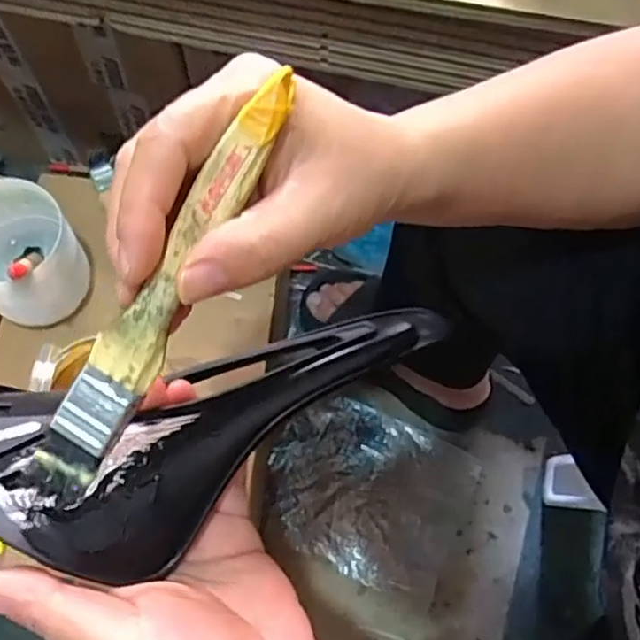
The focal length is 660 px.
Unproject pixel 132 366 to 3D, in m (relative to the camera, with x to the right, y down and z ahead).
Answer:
(-0.065, 0.017, 0.222)

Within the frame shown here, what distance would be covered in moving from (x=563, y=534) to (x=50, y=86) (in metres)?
0.79

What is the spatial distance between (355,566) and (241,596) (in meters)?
0.51

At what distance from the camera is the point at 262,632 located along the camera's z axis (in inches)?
9.86

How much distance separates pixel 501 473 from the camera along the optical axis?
79.5cm

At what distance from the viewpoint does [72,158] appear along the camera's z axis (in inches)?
35.50

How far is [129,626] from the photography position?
219 mm

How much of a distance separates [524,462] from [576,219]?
1.701ft

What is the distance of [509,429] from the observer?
0.80 meters

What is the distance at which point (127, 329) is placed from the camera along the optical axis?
0.22 meters

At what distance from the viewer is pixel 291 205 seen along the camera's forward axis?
0.719 feet

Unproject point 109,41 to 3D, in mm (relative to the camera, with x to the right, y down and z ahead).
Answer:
(-224, -289, 694)

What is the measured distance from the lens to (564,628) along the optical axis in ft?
2.40

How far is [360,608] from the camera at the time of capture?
0.73 meters

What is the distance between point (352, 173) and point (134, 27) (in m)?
0.44

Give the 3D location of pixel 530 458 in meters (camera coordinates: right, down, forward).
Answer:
(0.249, 0.169, 0.801)

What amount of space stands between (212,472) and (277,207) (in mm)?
138
